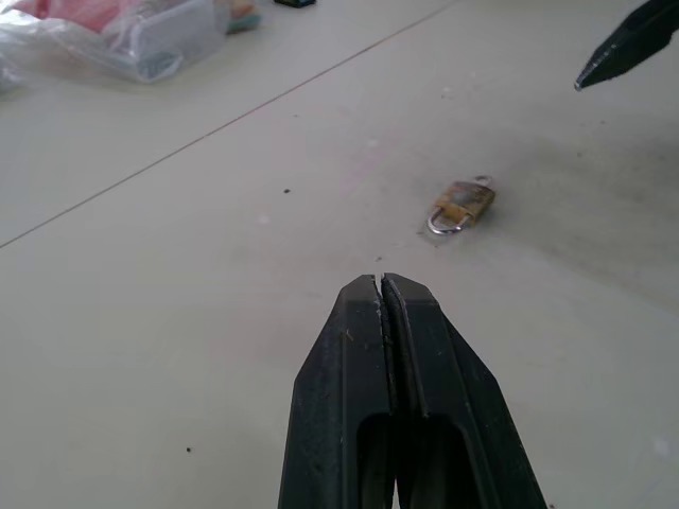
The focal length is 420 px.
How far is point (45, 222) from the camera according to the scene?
235 mm

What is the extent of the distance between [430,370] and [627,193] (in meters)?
0.221

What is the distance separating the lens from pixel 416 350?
6.7 cm

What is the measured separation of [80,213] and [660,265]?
0.300 meters

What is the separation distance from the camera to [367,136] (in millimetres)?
275

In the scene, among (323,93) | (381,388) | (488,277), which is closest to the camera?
(381,388)

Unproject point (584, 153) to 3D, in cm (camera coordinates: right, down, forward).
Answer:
(14.8, -6.2, 25.1)

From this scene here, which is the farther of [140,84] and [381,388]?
[140,84]

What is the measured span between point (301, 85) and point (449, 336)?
0.303 m

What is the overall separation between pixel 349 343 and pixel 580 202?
0.204 m

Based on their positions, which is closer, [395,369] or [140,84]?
[395,369]

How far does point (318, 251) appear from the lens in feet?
0.680

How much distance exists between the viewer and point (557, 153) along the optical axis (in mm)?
252

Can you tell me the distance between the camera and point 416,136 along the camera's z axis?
0.272 m

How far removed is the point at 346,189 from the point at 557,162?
126mm

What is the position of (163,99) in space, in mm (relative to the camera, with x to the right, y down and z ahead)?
(-137, -124, 327)

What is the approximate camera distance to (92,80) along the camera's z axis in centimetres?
36.0

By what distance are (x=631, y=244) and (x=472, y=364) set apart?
0.181 metres

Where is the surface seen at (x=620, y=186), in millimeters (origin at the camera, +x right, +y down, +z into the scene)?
(156, -39, 230)

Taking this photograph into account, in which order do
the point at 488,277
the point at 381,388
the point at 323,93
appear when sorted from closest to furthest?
1. the point at 381,388
2. the point at 488,277
3. the point at 323,93

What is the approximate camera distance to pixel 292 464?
2.20 inches

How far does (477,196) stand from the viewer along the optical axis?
217mm

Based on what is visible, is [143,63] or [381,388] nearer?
[381,388]
